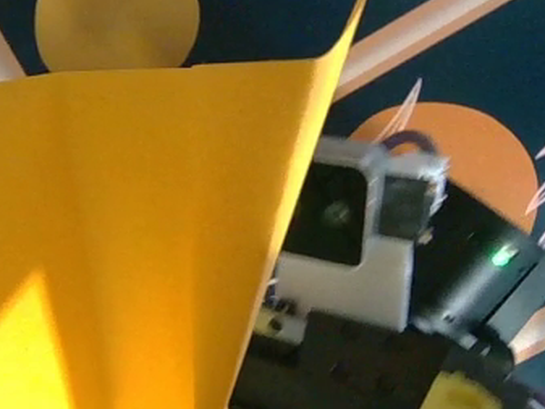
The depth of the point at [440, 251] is 0.302 m.
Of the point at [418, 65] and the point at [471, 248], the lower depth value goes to the point at [471, 248].
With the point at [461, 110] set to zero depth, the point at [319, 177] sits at -0.498 m.
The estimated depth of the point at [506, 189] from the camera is 0.740 m.
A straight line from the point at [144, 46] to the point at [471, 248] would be 0.490 m long.
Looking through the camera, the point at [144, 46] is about 0.686 m away.
